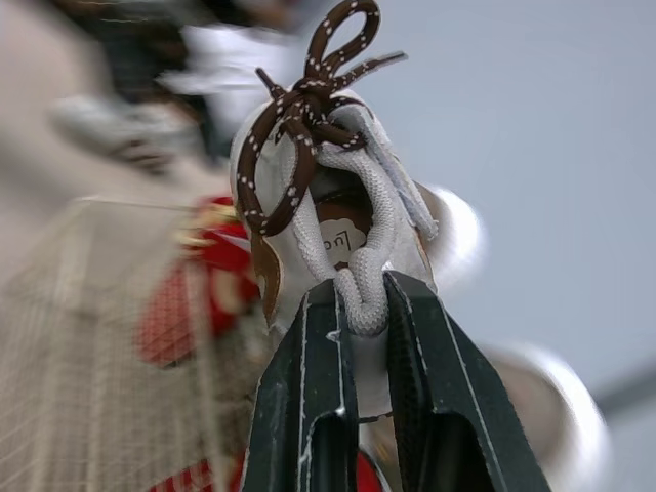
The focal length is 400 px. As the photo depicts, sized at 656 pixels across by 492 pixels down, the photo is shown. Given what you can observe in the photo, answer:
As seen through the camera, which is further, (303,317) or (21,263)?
(21,263)

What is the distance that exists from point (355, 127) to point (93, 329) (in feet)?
0.969

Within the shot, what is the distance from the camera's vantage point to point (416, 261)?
107 mm

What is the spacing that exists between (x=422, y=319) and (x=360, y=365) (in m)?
0.024

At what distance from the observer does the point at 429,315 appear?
7.5cm

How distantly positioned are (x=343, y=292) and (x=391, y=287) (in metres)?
0.011

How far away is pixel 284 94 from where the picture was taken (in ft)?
0.363

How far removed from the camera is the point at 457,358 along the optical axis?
2.63 inches

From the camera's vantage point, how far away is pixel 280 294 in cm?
10.7

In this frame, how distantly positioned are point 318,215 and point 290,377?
2.10 inches

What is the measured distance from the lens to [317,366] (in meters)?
0.065

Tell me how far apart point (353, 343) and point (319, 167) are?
1.95 inches

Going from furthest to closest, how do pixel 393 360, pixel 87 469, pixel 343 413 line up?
pixel 87 469 > pixel 393 360 > pixel 343 413

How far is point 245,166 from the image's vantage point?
0.112 m

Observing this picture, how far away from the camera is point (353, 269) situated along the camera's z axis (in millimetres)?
93

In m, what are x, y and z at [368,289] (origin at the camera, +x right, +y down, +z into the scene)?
(0.009, 0.009, 0.088)

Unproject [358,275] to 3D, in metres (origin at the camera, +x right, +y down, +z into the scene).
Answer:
(0.007, 0.006, 0.091)

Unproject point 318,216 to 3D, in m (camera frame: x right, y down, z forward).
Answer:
(-0.002, -0.009, 0.110)

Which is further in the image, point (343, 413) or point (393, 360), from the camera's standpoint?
point (393, 360)

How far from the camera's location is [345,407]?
0.060 meters

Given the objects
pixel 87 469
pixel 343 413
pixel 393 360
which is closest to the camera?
pixel 343 413

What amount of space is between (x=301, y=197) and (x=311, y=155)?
1.1 cm

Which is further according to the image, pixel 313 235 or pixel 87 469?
pixel 87 469
